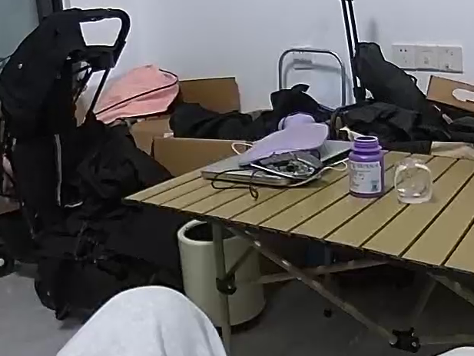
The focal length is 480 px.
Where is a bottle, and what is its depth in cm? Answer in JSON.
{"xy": [366, 164], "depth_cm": 76.1}
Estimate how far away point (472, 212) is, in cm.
66.6
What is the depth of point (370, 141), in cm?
75.2
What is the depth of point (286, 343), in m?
1.234
